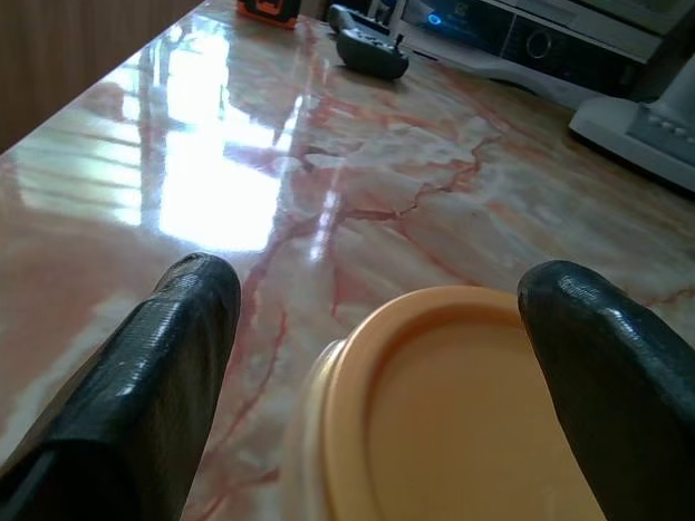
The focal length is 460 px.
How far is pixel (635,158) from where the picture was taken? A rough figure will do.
~58 cm
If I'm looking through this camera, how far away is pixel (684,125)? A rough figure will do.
~64 cm
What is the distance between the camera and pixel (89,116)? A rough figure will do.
~27 cm
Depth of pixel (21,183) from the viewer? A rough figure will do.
~21 cm
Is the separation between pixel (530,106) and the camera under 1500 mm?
yes
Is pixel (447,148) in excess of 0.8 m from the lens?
no
